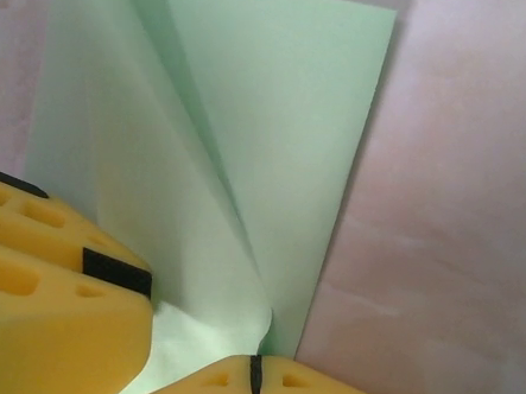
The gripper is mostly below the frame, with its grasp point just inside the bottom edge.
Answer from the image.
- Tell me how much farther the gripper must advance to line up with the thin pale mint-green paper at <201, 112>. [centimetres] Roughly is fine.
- 3 cm in the pointing direction.
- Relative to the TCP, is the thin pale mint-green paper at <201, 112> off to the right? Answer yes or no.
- no
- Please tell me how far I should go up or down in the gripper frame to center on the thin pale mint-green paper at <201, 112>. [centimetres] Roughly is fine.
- Move 5 cm up.
